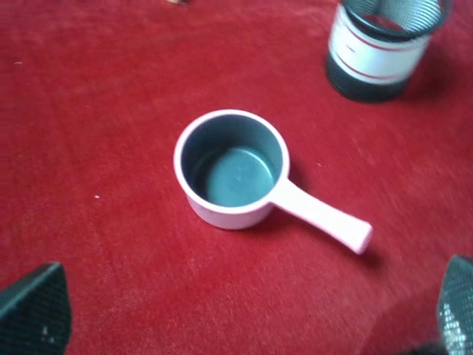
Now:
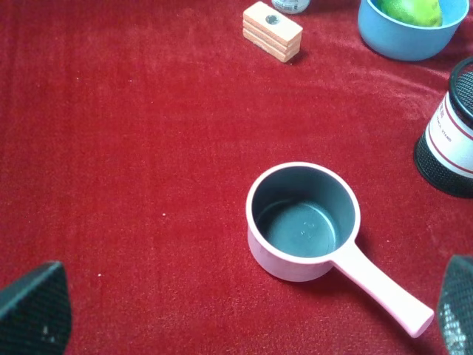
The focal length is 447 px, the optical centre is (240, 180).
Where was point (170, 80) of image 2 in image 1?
[61, 51]
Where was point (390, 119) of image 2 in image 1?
[297, 40]
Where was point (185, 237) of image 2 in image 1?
[126, 214]
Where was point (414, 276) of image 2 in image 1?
on the gripper
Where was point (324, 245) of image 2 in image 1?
[262, 185]
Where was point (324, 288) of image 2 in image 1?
[271, 224]
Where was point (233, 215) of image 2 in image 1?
[168, 179]
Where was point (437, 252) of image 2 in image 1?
[365, 163]
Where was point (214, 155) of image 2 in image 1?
[132, 122]
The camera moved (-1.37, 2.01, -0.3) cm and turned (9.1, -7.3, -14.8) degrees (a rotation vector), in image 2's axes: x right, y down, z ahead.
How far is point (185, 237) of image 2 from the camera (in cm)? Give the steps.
Same point in image 1: (126, 214)
Lens distortion: small
Corrected for the turn = (126, 214) rotated by (-9.1, 7.3, 14.8) degrees = (169, 261)
Parallax in y = 261 − 237 = 24 px
Pixels from centre = 261 − 180 = 81 px
Depth = (focal length × move down − pixels from centre × move ahead) ÷ parallax = (447 × 2.01 − 81 × (-0.3)) ÷ 24 = (898.47 − (-24.3)) ÷ 24 = 922.77 ÷ 24 = 38.4 cm
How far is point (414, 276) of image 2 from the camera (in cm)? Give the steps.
Same point in image 1: it moves with the camera, so can't triangulate
Depth ≈ 10.9 cm
